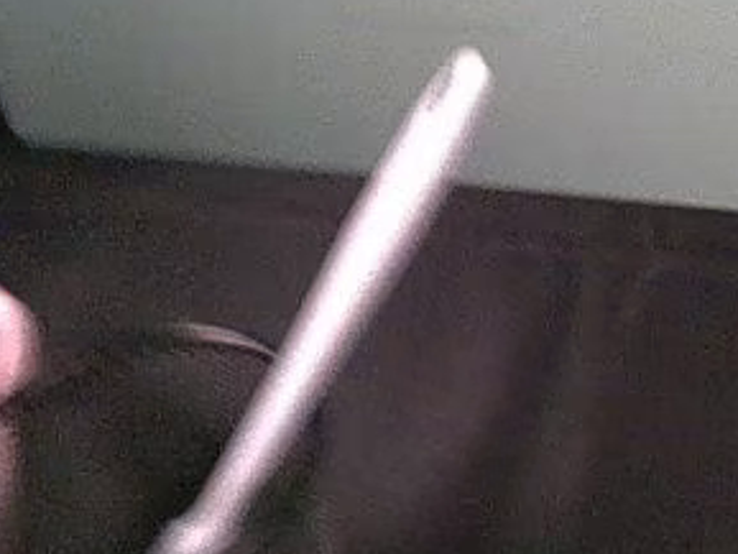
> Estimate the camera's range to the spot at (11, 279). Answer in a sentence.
That's 50.2 centimeters.
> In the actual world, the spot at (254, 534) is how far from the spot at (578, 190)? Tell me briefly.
approx 66.3 centimeters
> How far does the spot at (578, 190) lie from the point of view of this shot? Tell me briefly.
Maybe 83.6 centimeters.
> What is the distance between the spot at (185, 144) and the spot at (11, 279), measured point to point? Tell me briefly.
roughly 50.1 centimeters
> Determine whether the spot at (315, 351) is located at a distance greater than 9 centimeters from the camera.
Yep.
